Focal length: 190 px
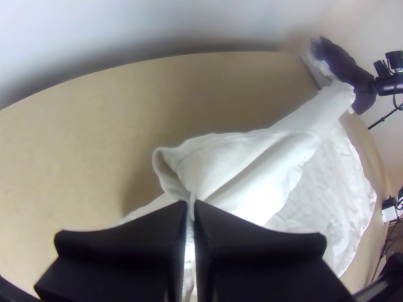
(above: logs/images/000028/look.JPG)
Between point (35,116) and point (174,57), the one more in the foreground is point (35,116).
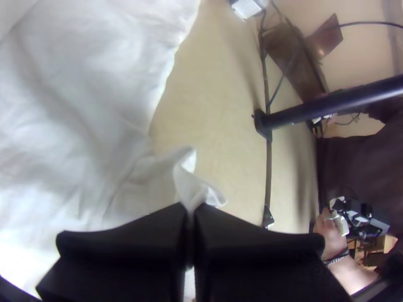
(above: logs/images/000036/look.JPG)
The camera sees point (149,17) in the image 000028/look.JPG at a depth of 40.2 cm.
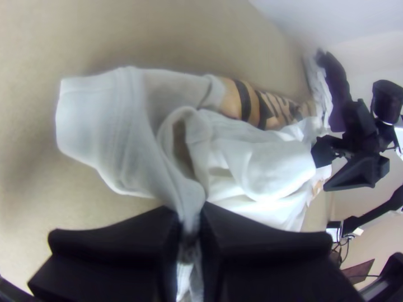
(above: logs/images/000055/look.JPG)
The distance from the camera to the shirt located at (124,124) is 10.0 cm.
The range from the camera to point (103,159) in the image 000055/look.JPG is 9.3 cm.
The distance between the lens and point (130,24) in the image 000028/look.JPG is 39.2 cm.
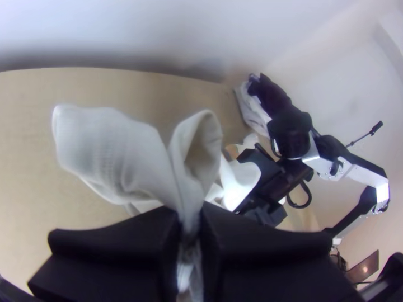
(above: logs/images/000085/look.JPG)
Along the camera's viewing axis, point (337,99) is 126.9 cm out.
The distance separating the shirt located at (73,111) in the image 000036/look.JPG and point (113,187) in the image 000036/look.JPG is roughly 7.1 cm.
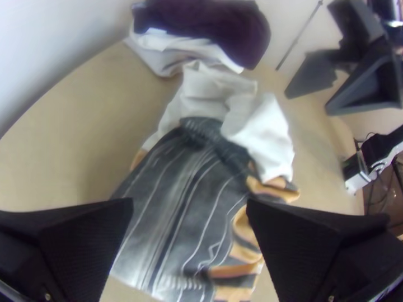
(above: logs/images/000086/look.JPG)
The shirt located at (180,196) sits 17.7 cm from the camera.
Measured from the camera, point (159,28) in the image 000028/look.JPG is 45.3 cm away.
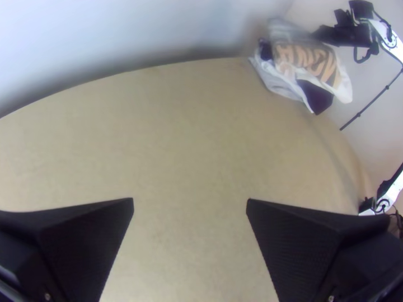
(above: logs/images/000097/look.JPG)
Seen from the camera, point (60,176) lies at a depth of 22.0 cm.
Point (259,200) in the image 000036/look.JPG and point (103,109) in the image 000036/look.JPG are 24.3 cm apart.
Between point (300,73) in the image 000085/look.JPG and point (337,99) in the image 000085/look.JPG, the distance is 41.3 cm.
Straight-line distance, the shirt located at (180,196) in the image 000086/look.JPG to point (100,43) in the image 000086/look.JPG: 64.1 cm.
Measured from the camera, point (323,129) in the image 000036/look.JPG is 59.7 cm away.
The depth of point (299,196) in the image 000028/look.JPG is 29.6 cm.
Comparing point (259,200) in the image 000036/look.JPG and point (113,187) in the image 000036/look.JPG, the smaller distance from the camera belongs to point (113,187) in the image 000036/look.JPG.
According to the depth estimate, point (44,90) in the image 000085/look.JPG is 22.9 cm from the camera.
